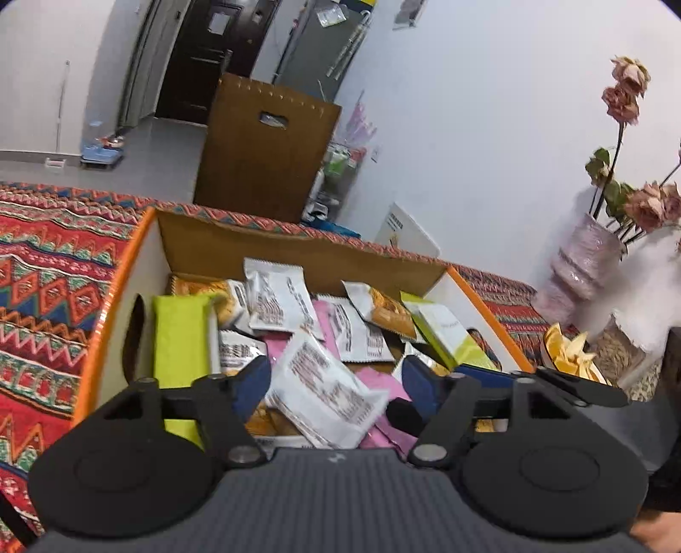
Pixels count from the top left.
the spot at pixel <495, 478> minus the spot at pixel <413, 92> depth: -1.4 metres
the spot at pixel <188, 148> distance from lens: 2.7 metres
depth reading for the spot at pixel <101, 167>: 1.8 metres
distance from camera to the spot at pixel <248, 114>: 0.8 metres
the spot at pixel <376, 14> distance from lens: 1.9 metres
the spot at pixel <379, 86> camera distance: 1.7 metres
